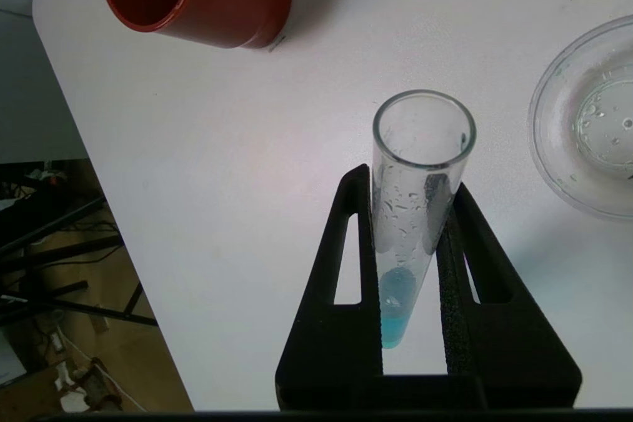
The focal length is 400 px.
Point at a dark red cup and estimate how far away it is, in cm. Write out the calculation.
Pixel: (214, 8)
Edges: (112, 10), (289, 10)
Span in pixels = 289 - 112 = 177 px
Physical span ≈ 10.7 cm
Depth = focal length × physical span / span in pixels = 400 × 10.7 / 177 = 24.2 cm
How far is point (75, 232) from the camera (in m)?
1.814
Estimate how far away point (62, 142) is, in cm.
76.2
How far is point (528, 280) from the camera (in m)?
0.239
